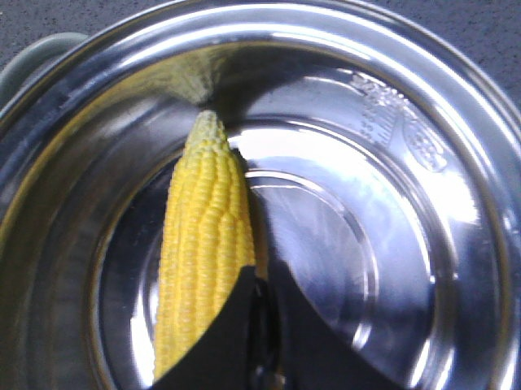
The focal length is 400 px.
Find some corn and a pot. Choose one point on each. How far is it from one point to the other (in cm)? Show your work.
Corn: at (207, 247), depth ≈ 18.3 cm
Pot: at (375, 140), depth ≈ 20.0 cm
Difference across the image ≈ 9.6 cm
Depth difference = 20.0 − 18.3 = 1.7 cm
Distance = √(difference across the image² + depth difference²) = √(9.6² + 1.7²) = 9.7 cm
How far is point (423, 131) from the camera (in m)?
0.165
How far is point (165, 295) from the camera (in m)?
0.185
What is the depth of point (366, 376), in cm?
6.3
